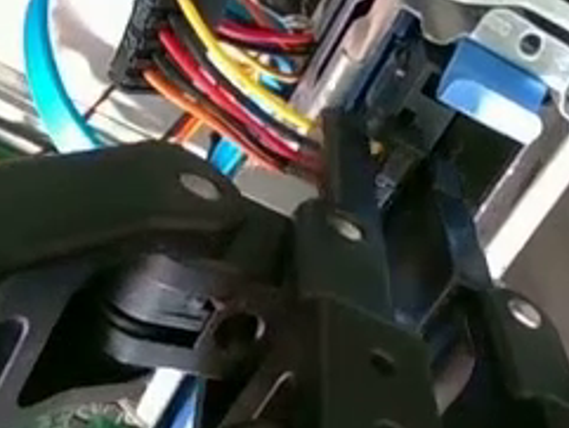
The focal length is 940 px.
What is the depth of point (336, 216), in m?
0.126
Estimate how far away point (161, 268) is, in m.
0.105
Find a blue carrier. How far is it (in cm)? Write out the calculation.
Location: (485, 83)
Edge pixels: (445, 66), (540, 114)
Size in the image = sqrt((540 - 445)^2 + (114 - 66)^2) = 106 px
Actual size: about 1.6 cm
Depth = focal length * actual size / size in the image = 940 * 1.6 / 106 = 14.2 cm
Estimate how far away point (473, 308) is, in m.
0.125
